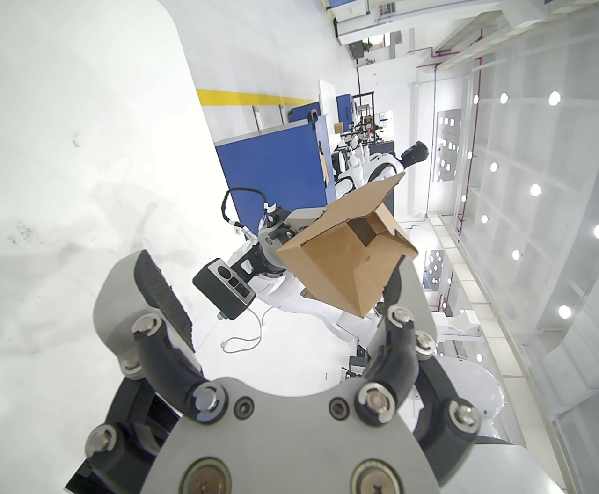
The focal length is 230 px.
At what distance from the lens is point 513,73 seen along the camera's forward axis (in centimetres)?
456.7

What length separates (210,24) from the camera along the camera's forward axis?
149.4cm

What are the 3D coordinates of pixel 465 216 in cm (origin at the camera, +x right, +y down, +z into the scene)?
(540.4, -114.8, 676.4)

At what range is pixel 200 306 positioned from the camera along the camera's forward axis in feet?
1.594

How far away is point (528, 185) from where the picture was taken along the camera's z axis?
4.704 m

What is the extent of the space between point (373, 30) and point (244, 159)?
6.610 m

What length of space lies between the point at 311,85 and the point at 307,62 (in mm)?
330

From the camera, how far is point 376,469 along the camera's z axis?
49 millimetres

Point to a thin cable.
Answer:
[243, 344]

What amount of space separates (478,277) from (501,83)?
508.4 centimetres

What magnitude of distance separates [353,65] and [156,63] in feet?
26.720

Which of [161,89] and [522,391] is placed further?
[522,391]

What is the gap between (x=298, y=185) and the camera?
1102 millimetres

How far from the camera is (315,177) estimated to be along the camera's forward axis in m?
1.058

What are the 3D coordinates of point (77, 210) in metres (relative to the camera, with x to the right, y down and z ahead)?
(-0.285, -0.057, 0.282)

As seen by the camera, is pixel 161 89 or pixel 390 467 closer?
pixel 390 467

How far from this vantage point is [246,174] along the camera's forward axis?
114.9 cm

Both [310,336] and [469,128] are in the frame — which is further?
[469,128]
